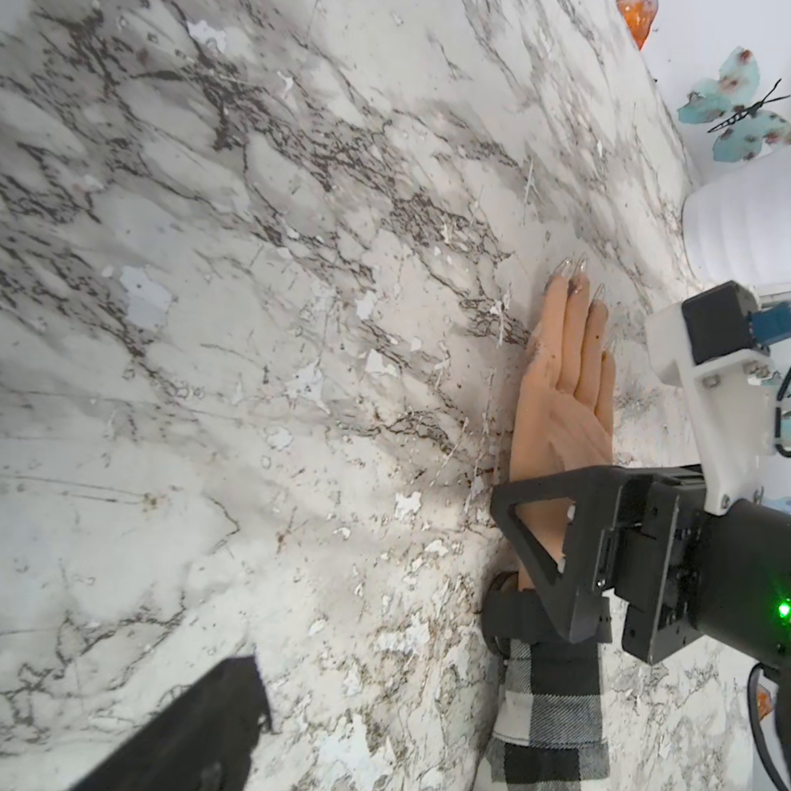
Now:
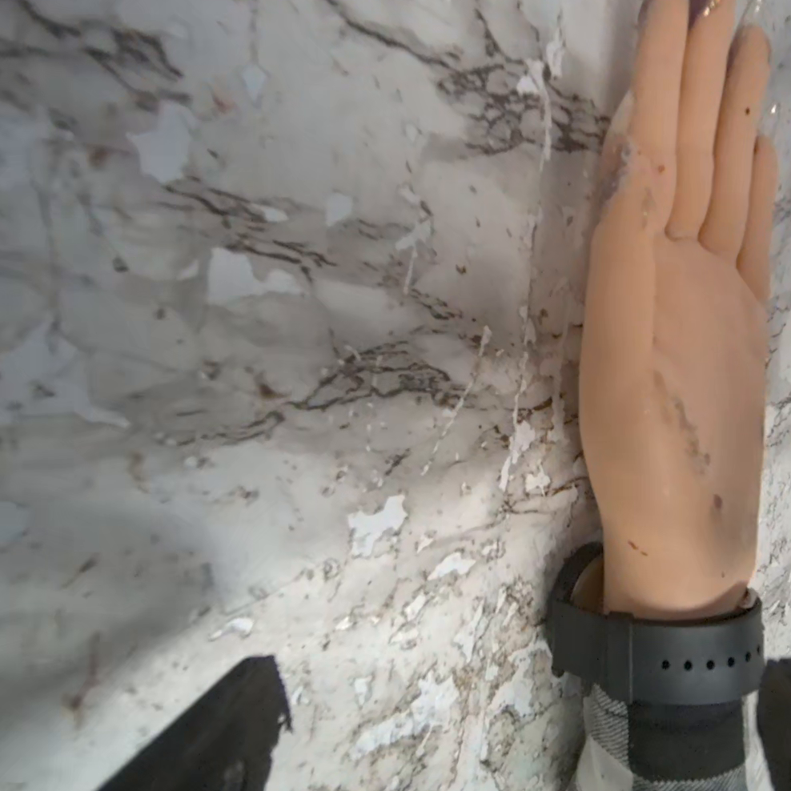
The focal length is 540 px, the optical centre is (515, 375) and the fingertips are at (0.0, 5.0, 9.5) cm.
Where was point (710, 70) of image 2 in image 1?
[578, 316]
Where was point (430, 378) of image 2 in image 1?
[440, 435]
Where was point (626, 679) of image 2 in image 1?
[531, 630]
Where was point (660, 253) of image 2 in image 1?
[552, 394]
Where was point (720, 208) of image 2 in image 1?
[584, 380]
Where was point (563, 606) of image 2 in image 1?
[493, 593]
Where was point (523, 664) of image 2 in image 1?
[465, 638]
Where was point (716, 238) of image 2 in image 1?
[583, 395]
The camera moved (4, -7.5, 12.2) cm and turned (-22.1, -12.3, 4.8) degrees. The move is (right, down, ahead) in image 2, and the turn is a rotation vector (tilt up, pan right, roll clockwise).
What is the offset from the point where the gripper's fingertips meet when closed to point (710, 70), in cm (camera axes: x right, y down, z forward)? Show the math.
In image 1: (578, 316)
Lens distortion: small
Corrected for the turn = (578, 316) rotated by (22.1, 12.3, -4.8) degrees = (703, 61)
Disparity in y = 61 - 70 = -9 px, too small to triangulate
Depth ≈ 16.6 cm
Right of the camera ≈ 6.0 cm
Down from the camera ≈ -8.8 cm
Offset = (right, down, depth) - fingertips = (6.0, -8.8, 16.6) - (0.0, 5.0, 9.5) = (6.0, -13.8, 7.1) cm
Between the fingers? no
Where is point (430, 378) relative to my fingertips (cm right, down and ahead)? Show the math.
In image 1: (440, 435)
Lens distortion: small
Corrected for the turn = (440, 435) rotated by (22.1, 12.3, -4.8) degrees = (554, 224)
Disparity in y = 224 - 378 = -154 px
Pixels from centre = 224 - 375 = -151 px
Depth = (focal length · move down - pixels from centre · move ahead) / disparity = (540 · (-7.5) - (-151) · 12.2) / (-154) = (-4050 - (-1842.2)) / (-154) = -2207.8 / (-154) = 14.3 cm
Right of the camera = (x - centre x) · depth / focal length = (430 - 515) · 14.3 / 540 = -2.3 cm
Down from the camera = (y - centre y) · depth / focal length = (378 - 375) · 14.3 / 540 = 0.1 cm
Offset = (right, down, depth) - fingertips = (-2.3, 0.1, 14.3) - (0.0, 5.0, 9.5) = (-2.3, -4.9, 4.8) cm
Between the fingers? no
